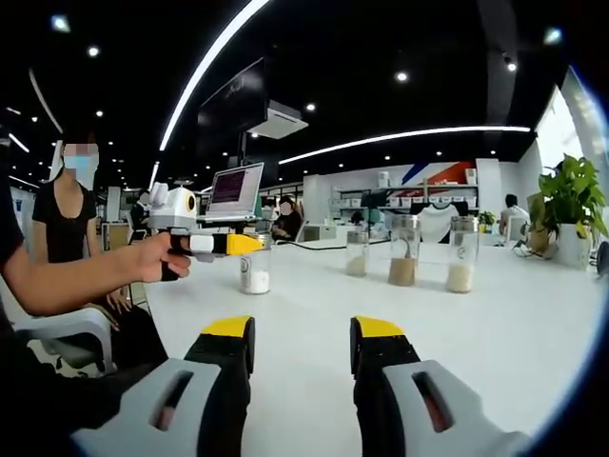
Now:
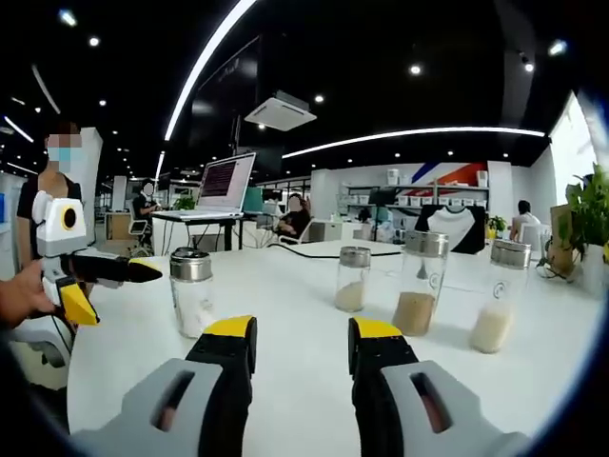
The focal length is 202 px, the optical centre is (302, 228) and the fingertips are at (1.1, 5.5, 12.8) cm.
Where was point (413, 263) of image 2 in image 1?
[400, 245]
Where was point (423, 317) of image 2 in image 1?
[409, 271]
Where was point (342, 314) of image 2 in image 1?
[349, 282]
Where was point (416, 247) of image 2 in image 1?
[399, 223]
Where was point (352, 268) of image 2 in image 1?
[356, 244]
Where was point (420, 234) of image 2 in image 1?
[402, 216]
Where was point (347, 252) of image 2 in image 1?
[352, 234]
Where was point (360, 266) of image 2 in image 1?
[362, 242]
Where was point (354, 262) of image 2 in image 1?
[357, 240]
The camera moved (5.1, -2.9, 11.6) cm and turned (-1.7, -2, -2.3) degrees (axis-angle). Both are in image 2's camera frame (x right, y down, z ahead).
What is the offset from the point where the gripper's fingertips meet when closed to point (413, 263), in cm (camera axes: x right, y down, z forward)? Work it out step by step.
Same point in image 1: (400, 245)
Lens distortion: too large to triangulate
Depth by eye ≈ 19.5 cm
Right of the camera ≈ 12.2 cm
Down from the camera ≈ 3.9 cm
Offset = (right, down, depth) − fingertips = (12.2, 3.9, 19.5) − (1.1, 5.5, 12.8) = (11.1, -1.6, 6.7) cm
If I closed now, would that point be between the fingertips? no
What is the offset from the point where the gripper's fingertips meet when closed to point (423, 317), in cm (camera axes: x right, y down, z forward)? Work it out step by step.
Same point in image 1: (409, 271)
Lens distortion: too large to triangulate
Depth by eye ≈ 18.2 cm
Right of the camera ≈ 13.8 cm
Down from the camera ≈ 10.2 cm
Offset = (right, down, depth) − fingertips = (13.8, 10.2, 18.2) − (1.1, 5.5, 12.8) = (12.7, 4.7, 5.4) cm
If I closed now, would that point be between the fingertips? no
